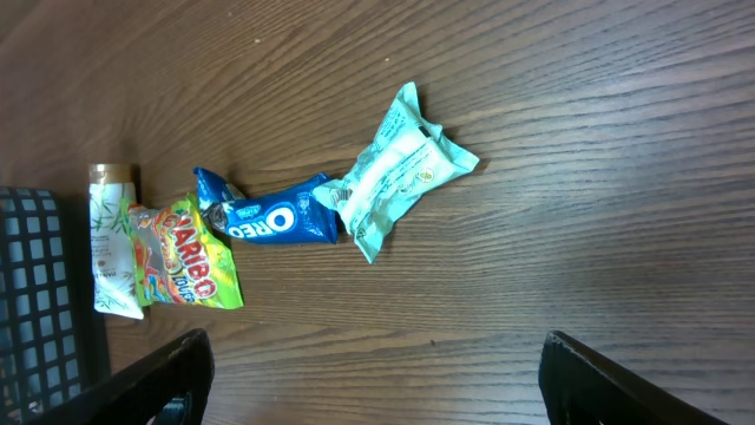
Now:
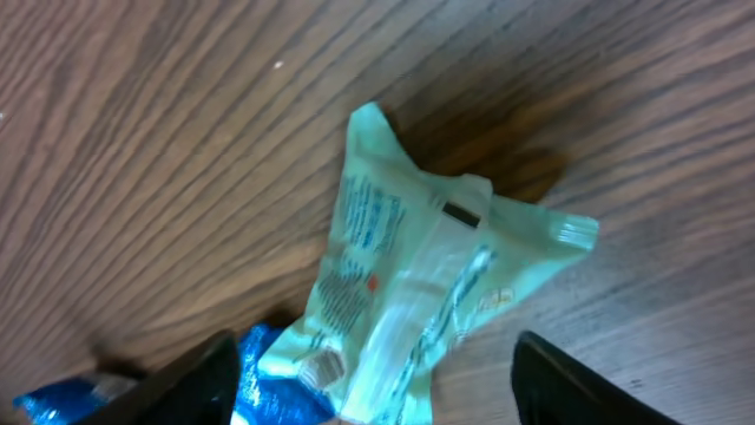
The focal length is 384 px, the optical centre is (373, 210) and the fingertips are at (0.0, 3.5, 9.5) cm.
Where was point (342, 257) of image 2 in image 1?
[374, 142]
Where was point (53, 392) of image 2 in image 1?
[211, 174]
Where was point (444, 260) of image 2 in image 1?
[410, 144]
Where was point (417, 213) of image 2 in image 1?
[409, 125]
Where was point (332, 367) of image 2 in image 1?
[347, 195]
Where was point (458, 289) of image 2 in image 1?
[411, 160]
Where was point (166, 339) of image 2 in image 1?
[269, 178]
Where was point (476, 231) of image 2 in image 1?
[427, 138]
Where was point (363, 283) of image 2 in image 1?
[377, 152]
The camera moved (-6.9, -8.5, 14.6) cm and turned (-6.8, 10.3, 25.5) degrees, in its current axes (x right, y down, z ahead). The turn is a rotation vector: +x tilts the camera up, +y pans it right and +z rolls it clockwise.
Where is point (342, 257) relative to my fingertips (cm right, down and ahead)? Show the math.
Match in image 1: (374, 142)
Lens distortion: small
Without the rotation = (374, 142) rotated by (6.8, -10.3, -25.5) degrees = (264, 115)
Parallax in y = 115 − 257 = -142 px
Pixels from centre = 115 − 210 = -95 px
Depth = (focal length × move down − pixels from centre × move ahead) ÷ parallax = (384 × (-8.5) − (-95) × 14.6) ÷ (-142) = (-3264 − (-1387)) ÷ (-142) = -1877 ÷ (-142) = 13.2 cm
Right of the camera = (x − centre x) × depth ÷ focal length = (342 − 373) × 13.2 ÷ 384 = -1.1 cm
Down from the camera = (y − centre y) × depth ÷ focal length = (257 − 210) × 13.2 ÷ 384 = 1.6 cm
From the fingertips = (right, down, depth) − fingertips = (-1.1, 1.6, 13.2) − (0.0, 3.5, 9.5) = (-1.1, -1.9, 3.7) cm
Between the fingers? no
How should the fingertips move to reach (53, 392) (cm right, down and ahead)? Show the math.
Match in image 1: (211, 174)
Lens distortion: small
Without the rotation = (211, 174) rotated by (6.8, -10.3, -25.5) degrees = (112, 221)
Parallax in y = 221 − 392 = -171 px
Pixels from centre = 221 − 210 = 11 px
Depth = (focal length × move down − pixels from centre × move ahead) ÷ parallax = (384 × (-8.5) − 11 × 14.6) ÷ (-171) = (-3264 − 160.6) ÷ (-171) = -3424.6 ÷ (-171) = 20.0 cm
Right of the camera ≈ -16.9 cm
Down from the camera ≈ 9.6 cm
From the fingertips = (right, down, depth) − fingertips = (-16.9, 9.6, 20.0) − (0.0, 3.5, 9.5) = (-16.9, 6.1, 10.5) cm
Between the fingers? no
